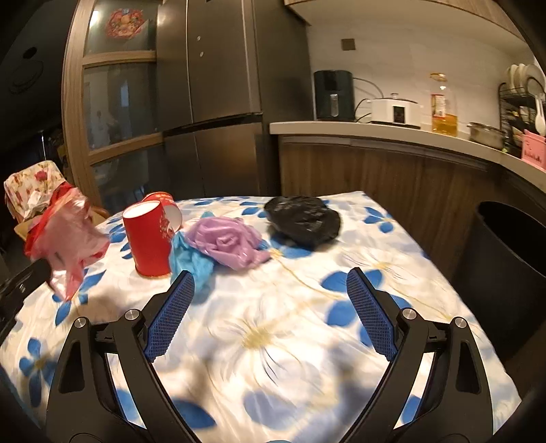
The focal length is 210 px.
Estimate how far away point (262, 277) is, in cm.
21.6
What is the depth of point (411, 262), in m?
0.227
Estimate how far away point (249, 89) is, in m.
0.683
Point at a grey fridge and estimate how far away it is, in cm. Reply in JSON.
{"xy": [234, 71], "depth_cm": 67.2}
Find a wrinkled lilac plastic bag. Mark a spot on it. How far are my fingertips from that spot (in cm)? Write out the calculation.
Where the fingertips would meet: at (272, 273), depth ≈ 12.9 cm
Wrinkled lilac plastic bag: at (232, 242), depth ≈ 21.9 cm
Forward = object depth - fingertip depth = 21.9 - 12.9 = 9.0 cm
Right of the fingertips ≈ -4.2 cm
Down from the fingertips ≈ -0.9 cm
Distance = √(forward² + right² + down²) = √(9.0² + (-4.2)² + (-0.9)²) = 10.0 cm
